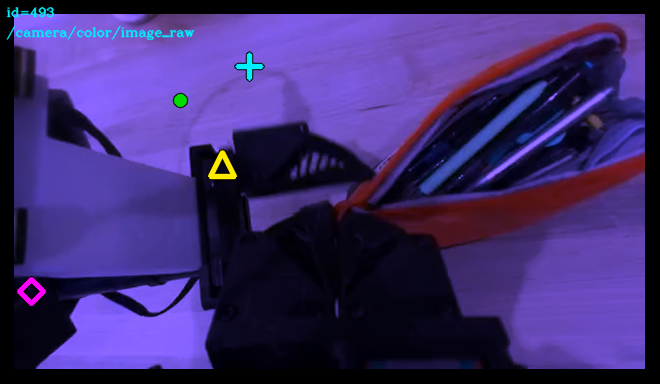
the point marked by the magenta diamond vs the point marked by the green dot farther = The point marked by the green dot
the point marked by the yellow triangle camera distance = 23 centimetres
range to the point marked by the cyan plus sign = 40 centimetres
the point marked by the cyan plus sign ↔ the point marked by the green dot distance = 10 centimetres
